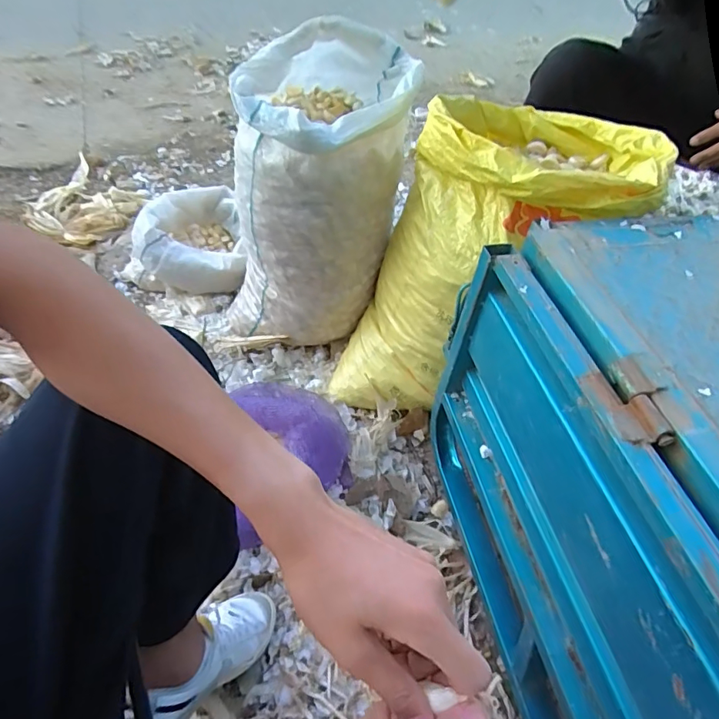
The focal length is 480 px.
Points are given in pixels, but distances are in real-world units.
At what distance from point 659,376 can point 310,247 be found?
1.902 ft

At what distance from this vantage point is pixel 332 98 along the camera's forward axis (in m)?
0.906

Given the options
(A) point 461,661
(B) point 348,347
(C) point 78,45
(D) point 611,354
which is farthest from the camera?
(C) point 78,45

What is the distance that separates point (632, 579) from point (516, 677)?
328 mm

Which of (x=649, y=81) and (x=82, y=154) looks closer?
(x=649, y=81)

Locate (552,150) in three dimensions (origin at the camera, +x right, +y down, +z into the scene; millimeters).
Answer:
(361, -392, 904)

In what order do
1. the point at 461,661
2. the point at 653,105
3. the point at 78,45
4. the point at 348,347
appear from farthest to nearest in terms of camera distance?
the point at 78,45 → the point at 653,105 → the point at 348,347 → the point at 461,661

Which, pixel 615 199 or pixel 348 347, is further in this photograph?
pixel 348 347

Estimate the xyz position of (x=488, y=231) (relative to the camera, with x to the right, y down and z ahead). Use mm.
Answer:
(195, -194, 729)

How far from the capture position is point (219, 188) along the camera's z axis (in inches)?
48.20

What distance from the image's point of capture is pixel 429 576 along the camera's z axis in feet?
0.916

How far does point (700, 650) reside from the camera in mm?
364

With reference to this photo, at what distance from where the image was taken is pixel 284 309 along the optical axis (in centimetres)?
97.3

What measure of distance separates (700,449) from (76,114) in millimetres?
1856

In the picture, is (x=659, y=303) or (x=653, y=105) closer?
(x=659, y=303)

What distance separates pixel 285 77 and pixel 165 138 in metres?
0.918

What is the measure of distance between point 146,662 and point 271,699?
0.225 meters

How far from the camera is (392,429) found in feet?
3.100

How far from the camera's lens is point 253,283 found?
101.0cm

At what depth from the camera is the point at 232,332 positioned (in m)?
1.075

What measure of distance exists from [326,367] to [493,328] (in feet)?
1.628

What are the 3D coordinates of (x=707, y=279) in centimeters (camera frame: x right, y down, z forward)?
(40.9, -9.4, 56.6)

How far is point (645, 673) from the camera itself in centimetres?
42.0
